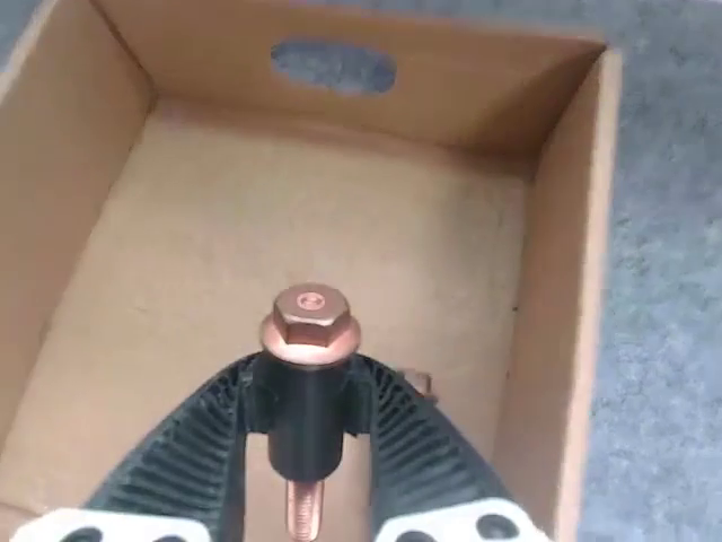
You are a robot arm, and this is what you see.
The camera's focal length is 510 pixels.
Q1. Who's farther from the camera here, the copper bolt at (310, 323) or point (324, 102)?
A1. Looks like point (324, 102).

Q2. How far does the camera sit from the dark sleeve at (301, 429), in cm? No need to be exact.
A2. Approximately 11 cm.

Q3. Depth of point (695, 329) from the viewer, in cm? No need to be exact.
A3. Depth: 19 cm.

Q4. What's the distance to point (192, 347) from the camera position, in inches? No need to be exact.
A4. That's 8 in.

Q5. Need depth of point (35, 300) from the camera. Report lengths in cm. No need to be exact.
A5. That's 19 cm.

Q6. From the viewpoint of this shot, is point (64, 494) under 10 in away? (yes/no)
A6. yes

